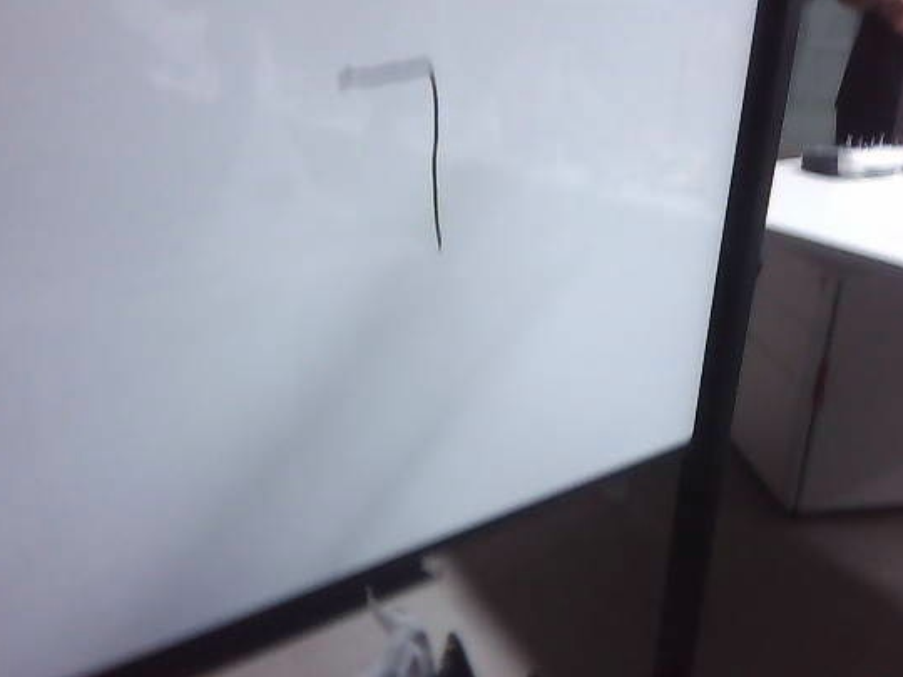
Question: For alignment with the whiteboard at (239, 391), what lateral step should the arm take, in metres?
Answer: left: 0.152

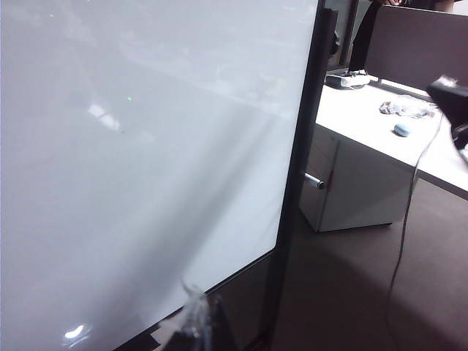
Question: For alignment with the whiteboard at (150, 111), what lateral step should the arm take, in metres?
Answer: left: 0.097

